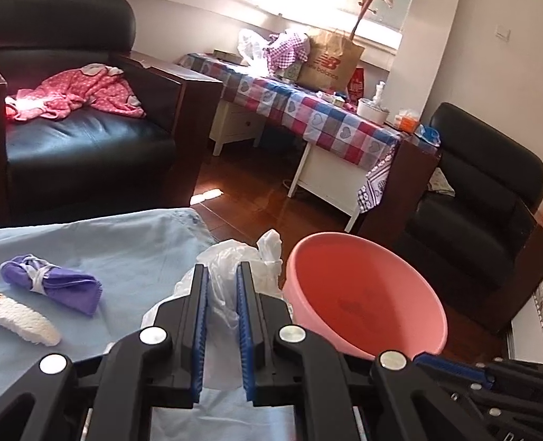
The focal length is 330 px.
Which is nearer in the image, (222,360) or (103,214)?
(222,360)

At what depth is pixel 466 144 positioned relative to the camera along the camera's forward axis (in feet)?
4.919

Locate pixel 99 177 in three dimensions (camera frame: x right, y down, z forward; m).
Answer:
(-0.462, -0.112, 0.786)

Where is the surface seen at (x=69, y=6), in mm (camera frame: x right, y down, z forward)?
(-723, -792, 840)

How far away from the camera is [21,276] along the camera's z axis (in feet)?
0.728

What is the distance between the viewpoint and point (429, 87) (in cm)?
160.2

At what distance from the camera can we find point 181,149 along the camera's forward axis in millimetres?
1030

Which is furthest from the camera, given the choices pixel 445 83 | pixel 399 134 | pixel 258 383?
pixel 445 83

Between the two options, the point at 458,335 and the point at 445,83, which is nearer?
the point at 458,335

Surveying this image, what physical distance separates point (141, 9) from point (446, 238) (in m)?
1.722

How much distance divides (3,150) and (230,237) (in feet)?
2.796

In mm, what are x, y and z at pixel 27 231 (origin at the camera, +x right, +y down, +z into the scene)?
(-249, 17, 267)

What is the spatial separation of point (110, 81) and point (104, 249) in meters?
0.939

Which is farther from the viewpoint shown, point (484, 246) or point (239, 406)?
point (484, 246)

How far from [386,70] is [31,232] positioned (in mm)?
2043

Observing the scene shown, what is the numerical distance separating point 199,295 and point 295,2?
242.0 cm

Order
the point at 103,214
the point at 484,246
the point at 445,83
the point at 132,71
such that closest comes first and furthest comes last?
the point at 103,214
the point at 132,71
the point at 484,246
the point at 445,83

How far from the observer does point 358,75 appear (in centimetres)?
187.8

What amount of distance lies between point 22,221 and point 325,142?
1240 millimetres

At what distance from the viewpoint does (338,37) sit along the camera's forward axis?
156.9 cm

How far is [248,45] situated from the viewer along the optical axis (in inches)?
64.68

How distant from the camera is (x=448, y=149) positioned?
5.052 ft

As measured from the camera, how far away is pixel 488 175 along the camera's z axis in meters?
1.457
